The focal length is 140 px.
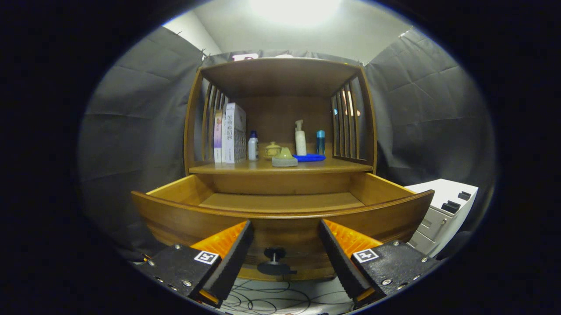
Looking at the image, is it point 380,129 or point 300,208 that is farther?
point 380,129

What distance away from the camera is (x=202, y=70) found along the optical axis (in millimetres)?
316

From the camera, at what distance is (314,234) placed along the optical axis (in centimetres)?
14.7

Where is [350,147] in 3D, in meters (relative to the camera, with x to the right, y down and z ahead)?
(0.245, -0.066, 0.490)

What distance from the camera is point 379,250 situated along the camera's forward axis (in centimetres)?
6.0

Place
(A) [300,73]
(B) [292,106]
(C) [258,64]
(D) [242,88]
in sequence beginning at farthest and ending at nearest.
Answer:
(B) [292,106] → (D) [242,88] → (A) [300,73] → (C) [258,64]

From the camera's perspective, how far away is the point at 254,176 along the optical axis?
0.444 meters

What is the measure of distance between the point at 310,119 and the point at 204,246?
0.700 metres

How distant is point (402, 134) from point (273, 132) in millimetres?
952

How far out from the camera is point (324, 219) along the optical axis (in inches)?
5.56

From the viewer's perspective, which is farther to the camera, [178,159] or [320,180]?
[178,159]

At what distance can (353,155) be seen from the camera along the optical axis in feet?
1.623

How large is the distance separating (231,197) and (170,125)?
2.680 ft

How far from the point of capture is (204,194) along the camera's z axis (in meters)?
0.394

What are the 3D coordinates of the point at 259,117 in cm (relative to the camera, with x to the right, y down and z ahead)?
(-12.5, -25.6, 66.7)

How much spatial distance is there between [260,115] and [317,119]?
28.3 cm

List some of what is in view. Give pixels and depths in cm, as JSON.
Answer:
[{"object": "small white bottle", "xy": [253, 146], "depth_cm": 54.9}, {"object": "blue bottle", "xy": [321, 142], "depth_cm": 59.2}, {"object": "countertop", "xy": [333, 167], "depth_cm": 36.7}, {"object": "white pump bottle", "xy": [300, 138], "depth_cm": 59.6}, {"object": "pale green lidded dish", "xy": [284, 158], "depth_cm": 39.7}]

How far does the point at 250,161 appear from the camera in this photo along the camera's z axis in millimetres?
540
